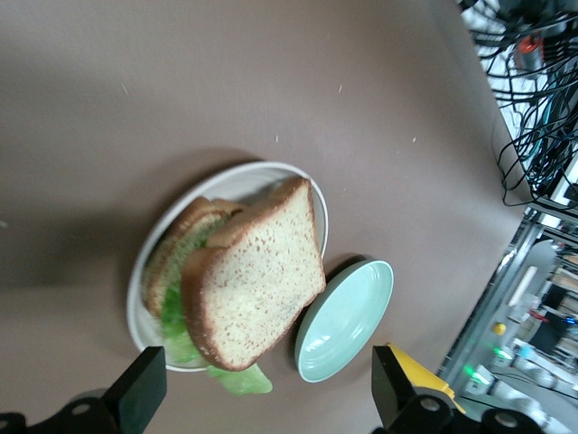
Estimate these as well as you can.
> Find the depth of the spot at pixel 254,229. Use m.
0.248 metres
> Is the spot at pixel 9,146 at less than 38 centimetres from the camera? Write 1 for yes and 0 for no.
1
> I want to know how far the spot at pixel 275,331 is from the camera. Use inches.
12.4 inches
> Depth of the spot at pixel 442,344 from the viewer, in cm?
118.0 centimetres
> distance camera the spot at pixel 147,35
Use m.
0.197 metres
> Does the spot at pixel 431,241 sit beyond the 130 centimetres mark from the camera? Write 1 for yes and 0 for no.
0
